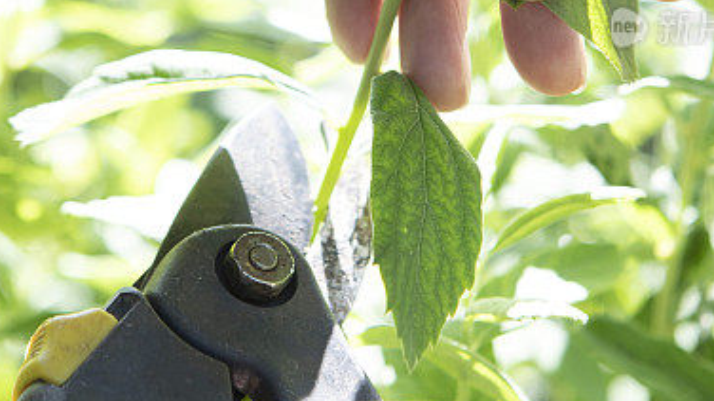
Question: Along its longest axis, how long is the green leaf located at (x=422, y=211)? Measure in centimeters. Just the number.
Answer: 4.8

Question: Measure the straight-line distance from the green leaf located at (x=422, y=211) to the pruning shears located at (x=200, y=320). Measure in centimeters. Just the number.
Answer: 4.7

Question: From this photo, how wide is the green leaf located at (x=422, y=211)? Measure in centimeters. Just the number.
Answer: 1.9

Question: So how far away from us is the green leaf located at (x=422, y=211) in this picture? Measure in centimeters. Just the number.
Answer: 39.1

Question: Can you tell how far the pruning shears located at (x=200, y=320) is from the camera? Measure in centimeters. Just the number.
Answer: 40.1

